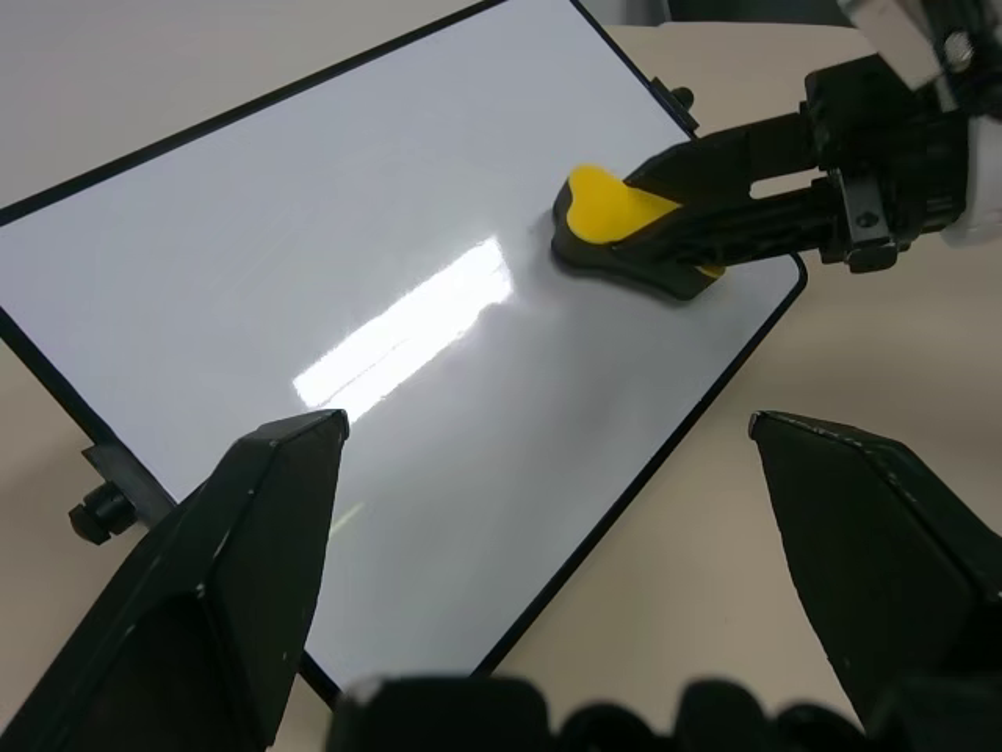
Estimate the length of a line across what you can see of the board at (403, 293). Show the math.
Physical span ~ 19.5 cm
Opposite edges: (238, 116), (614, 518)
Apparent span = sqrt((614 - 238)**2 + (518 - 116)**2) = 550 px
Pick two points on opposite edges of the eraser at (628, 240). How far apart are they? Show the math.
Physical span ~ 7.0 cm
Opposite edges: (552, 205), (714, 281)
Apparent span = sqrt((714 - 552)**2 + (281 - 205)**2) = 179 px
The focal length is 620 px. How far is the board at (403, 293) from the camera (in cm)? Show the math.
Distance from the camera = focal length * physical span / apparent span = 620 * 19.5 / 550 = 22.0 cm
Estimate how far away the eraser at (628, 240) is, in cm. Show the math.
Distance from the camera = focal length * physical span / apparent span = 620 * 7.0 / 179 = 24.2 cm
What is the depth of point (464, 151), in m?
0.249
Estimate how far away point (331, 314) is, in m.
0.206
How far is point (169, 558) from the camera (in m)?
0.061
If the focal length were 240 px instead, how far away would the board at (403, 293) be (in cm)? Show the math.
Distance from the camera = focal length * physical span / apparent span = 240 * 19.5 / 550 = 8.5 cm
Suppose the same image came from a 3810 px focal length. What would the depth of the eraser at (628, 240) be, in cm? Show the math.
Distance from the camera = focal length * physical span / apparent span = 3810 * 7.0 / 179 = 149.0 cm
